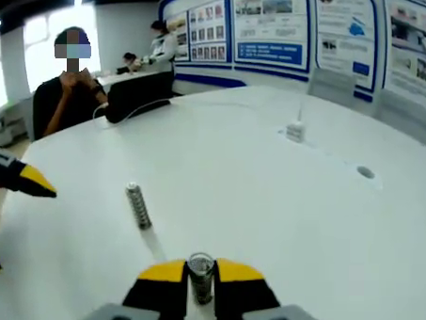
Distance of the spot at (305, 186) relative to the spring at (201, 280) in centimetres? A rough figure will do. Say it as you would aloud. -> twenty-one centimetres
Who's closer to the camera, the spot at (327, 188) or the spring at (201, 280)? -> the spring at (201, 280)
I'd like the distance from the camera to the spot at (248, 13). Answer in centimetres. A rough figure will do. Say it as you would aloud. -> two hundred four centimetres
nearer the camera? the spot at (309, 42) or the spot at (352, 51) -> the spot at (352, 51)
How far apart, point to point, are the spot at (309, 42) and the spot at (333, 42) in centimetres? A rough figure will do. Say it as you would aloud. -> twenty-eight centimetres
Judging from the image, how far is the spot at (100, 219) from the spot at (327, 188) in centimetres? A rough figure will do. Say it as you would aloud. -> thirty-one centimetres
